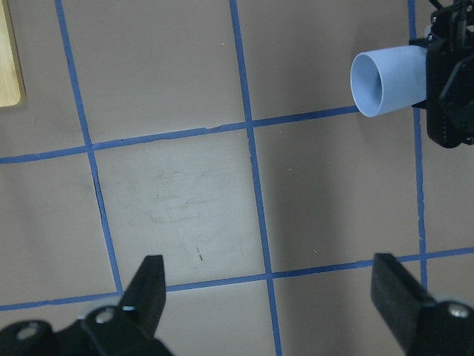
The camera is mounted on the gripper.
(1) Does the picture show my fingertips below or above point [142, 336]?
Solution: The fingertips appear above point [142, 336] in the picture.
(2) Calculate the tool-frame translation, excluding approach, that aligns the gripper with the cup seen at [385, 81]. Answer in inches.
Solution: Shift 5.8 in to the right and 3.8 in up.
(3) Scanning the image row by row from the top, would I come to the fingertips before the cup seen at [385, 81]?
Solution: No.
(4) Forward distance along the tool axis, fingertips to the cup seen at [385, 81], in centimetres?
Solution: The cup seen at [385, 81] is 26.8 cm ahead.
